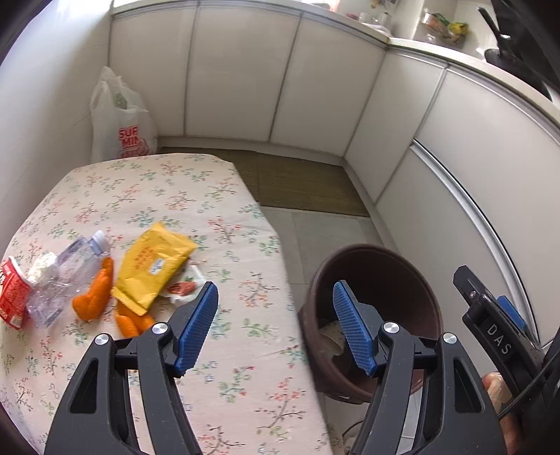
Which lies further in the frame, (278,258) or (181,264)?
(278,258)

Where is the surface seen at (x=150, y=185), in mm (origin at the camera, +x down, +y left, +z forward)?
(-95, 257, 381)

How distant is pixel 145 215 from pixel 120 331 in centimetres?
20.5

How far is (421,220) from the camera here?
559mm

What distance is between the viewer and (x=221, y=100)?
0.78m

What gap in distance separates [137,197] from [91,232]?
0.12 m

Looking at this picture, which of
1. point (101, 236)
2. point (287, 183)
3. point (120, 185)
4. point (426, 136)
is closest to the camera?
point (101, 236)

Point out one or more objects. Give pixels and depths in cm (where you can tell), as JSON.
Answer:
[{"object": "yellow snack wrapper", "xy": [154, 268], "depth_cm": 24.6}, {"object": "red packet", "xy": [12, 298]}, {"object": "white shopping bag", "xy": [119, 123], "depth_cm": 58.3}, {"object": "crushed clear plastic bottle", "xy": [65, 277]}, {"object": "small white sachet", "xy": [186, 287], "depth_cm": 25.1}, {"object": "floral-cloth worktop", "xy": [158, 196], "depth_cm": 36.5}]

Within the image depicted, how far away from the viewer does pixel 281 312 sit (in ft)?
0.91

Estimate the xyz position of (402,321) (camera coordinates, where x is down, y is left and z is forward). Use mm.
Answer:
(182, -257, 358)

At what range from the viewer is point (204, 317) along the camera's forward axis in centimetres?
9.2

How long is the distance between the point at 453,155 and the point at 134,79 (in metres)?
1.20

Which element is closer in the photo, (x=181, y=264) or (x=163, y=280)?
(x=163, y=280)

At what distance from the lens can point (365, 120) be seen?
2.798 ft

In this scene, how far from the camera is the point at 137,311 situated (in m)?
0.20

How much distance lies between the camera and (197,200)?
37.9 cm

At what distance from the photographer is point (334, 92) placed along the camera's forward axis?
79.3cm

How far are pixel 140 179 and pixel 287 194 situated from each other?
0.59 metres
